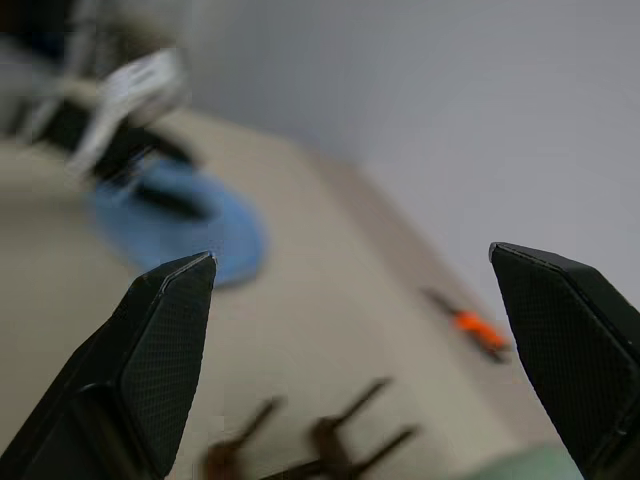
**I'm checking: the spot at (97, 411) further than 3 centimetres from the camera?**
Yes.

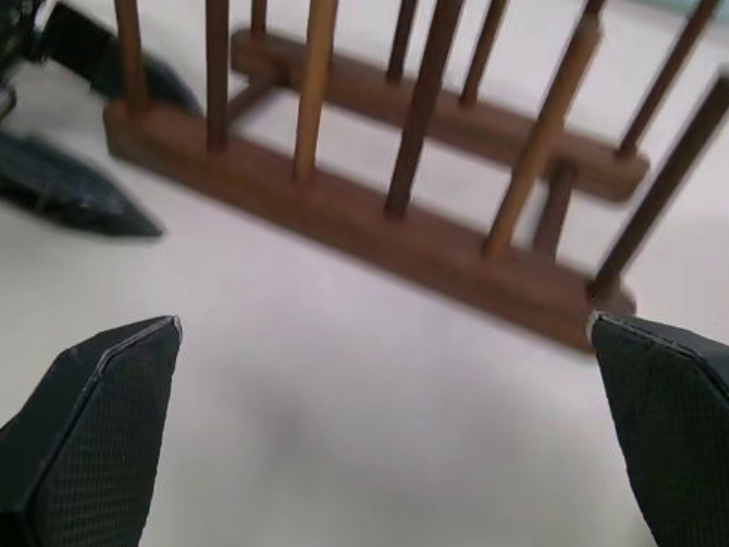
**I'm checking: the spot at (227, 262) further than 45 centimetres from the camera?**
No.

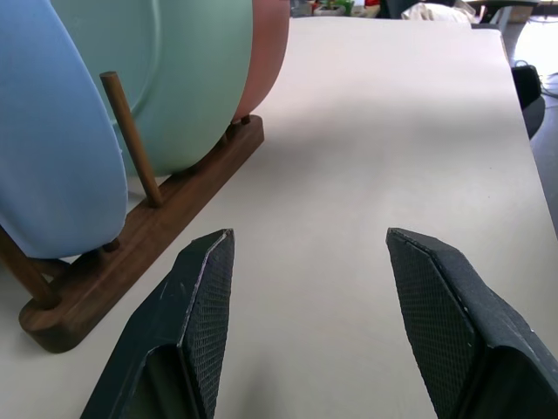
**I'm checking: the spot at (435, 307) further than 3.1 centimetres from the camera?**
Yes.

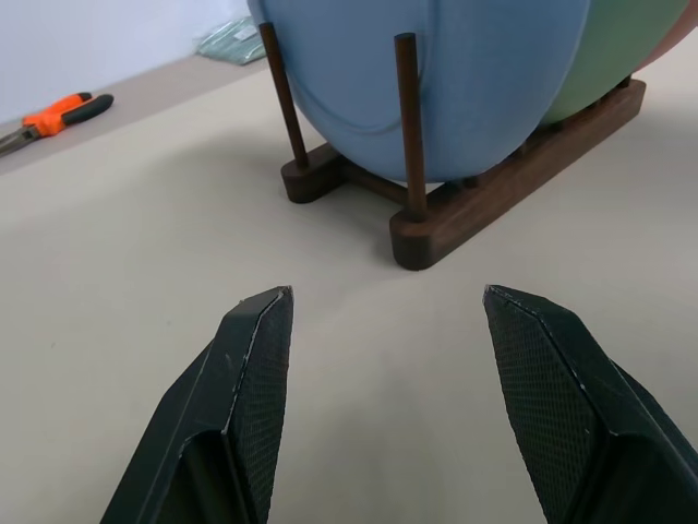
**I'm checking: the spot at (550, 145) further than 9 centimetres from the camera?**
Yes.

